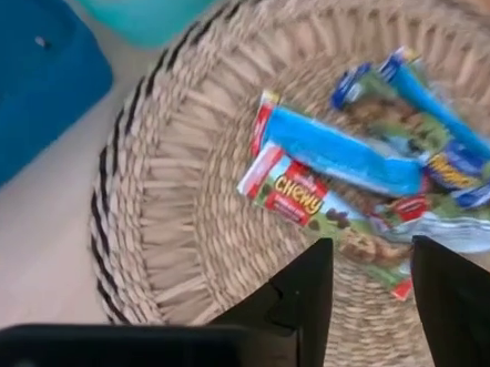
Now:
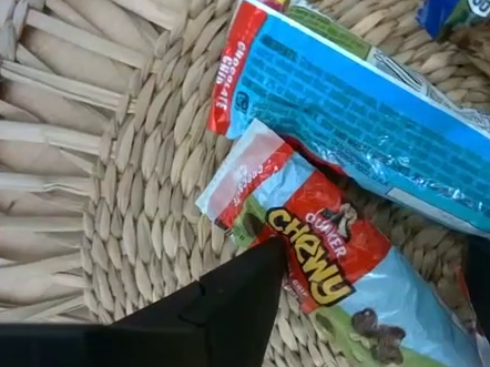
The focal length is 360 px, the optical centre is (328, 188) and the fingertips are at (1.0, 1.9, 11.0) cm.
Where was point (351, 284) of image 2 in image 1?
[322, 200]
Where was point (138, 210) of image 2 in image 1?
[218, 192]
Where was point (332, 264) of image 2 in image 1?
[312, 195]
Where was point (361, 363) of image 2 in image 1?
[334, 232]
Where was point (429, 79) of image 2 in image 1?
[340, 126]
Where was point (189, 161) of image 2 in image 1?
[240, 169]
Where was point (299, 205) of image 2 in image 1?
[291, 173]
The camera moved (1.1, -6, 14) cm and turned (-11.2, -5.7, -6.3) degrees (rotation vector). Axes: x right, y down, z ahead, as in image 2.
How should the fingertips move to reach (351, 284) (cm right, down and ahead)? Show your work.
Same point in image 1: (322, 200)
Lens distortion: small
With the camera's turn undone = (322, 200) rotated by (11.2, 5.7, 6.3) degrees = (361, 130)
Parallax in y = 130 − 284 = -154 px
Pixels from centre = 130 − 188 = -58 px
Depth = (focal length × move down − pixels from centre × move ahead) ÷ parallax = (360 × (-6) − (-58) × 14) ÷ (-154) = (-2160 − (-812)) ÷ (-154) = -1348 ÷ (-154) = 8.8 cm
Right of the camera = (x − centre x) × depth ÷ focal length = (351 − 328) × 8.8 ÷ 360 = 0.6 cm
Down from the camera = (y − centre y) × depth ÷ focal length = (284 − 188) × 8.8 ÷ 360 = 2.3 cm
Offset = (right, down, depth) − fingertips = (0.6, 2.3, 8.8) − (1.0, 1.9, 11.0) = (-0.4, 0.4, -2.2) cm
Between the fingers? yes
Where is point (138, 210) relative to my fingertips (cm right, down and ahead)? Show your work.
Same point in image 1: (218, 192)
Lens distortion: small
With the camera's turn undone = (218, 192) rotated by (11.2, 5.7, 6.3) degrees = (258, 112)
Parallax in x = 258 − 138 = 120 px
Pixels from centre = 258 − 328 = -70 px
Depth = (focal length × move right − pixels from centre × move ahead) ÷ parallax = (360 × 1.1 − (-70) × 14) ÷ 120 = (396 − (-980)) ÷ 120 = 1376 ÷ 120 = 11.5 cm
Right of the camera = (x − centre x) × depth ÷ focal length = (138 − 328) × 11.5 ÷ 360 = -6.1 cm
Down from the camera = (y − centre y) × depth ÷ focal length = (210 − 188) × 11.5 ÷ 360 = 0.7 cm
Offset = (right, down, depth) − fingertips = (-6.1, 0.7, 11.5) − (1.0, 1.9, 11.0) = (-7.1, -1.2, 0.5) cm
Between the fingers? no
